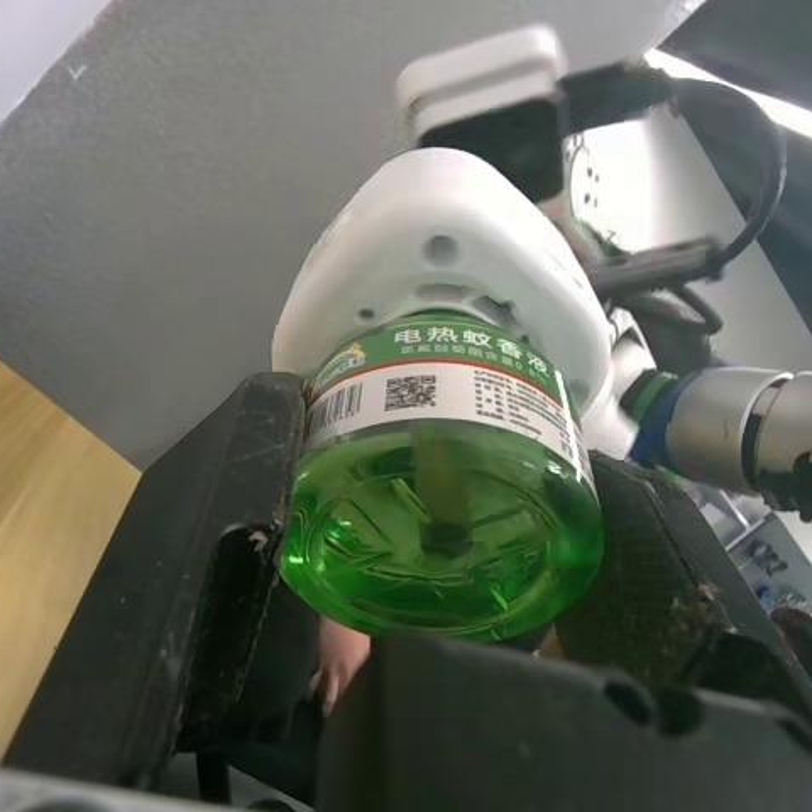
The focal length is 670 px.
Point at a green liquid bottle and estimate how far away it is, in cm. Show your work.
Position in the image: (445, 516)
Endpoints: (303, 456), (596, 502)
Size in the image = sqrt((596 - 303)**2 + (502 - 456)**2) = 297 px
Real size ~ 3.5 cm
Depth = focal length * real size / size in the image = 670 * 3.5 / 297 = 7.9 cm
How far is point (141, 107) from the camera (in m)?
0.560
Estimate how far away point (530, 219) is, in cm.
10.5
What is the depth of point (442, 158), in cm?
11.1
